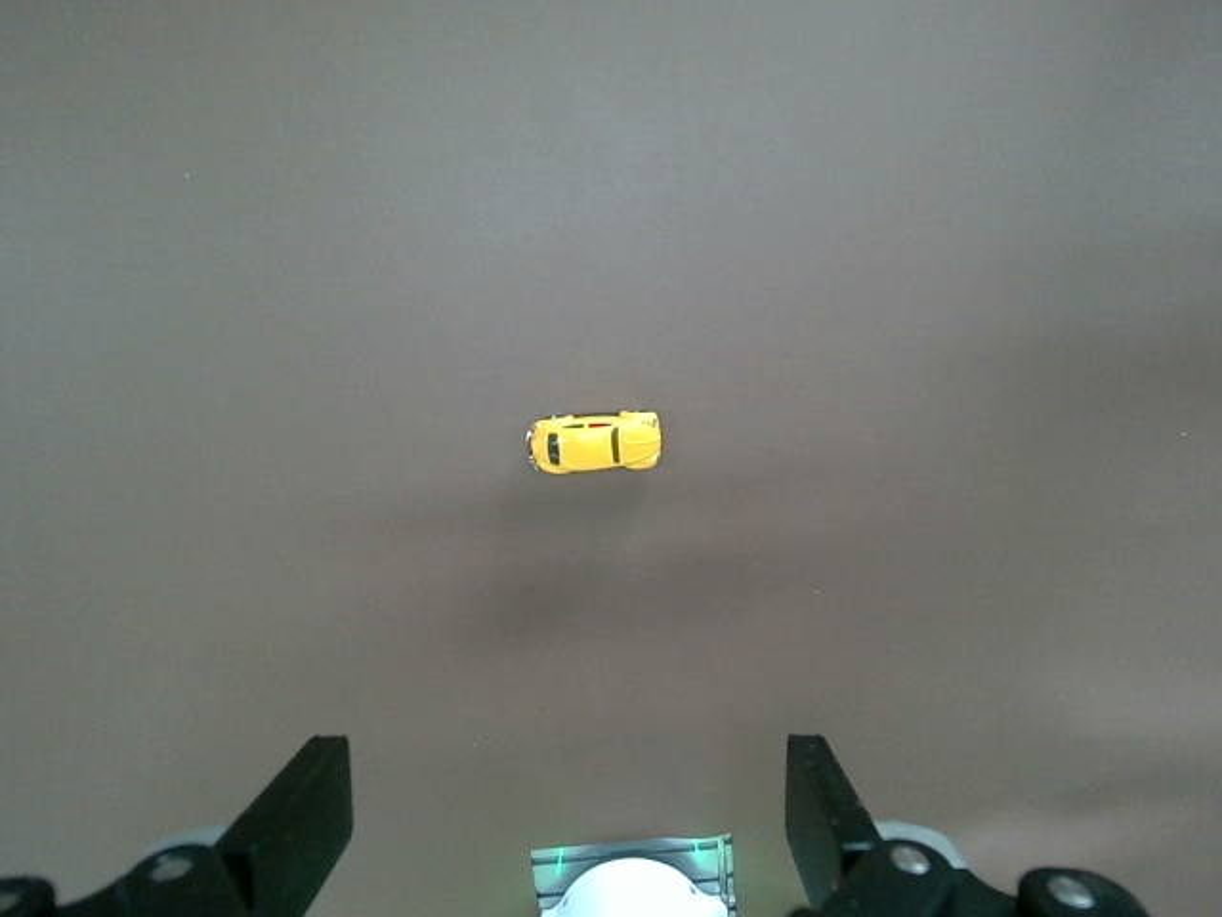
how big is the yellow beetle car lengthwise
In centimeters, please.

about 10.8 cm

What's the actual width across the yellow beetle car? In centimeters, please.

about 4.5 cm

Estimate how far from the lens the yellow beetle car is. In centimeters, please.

about 59.0 cm

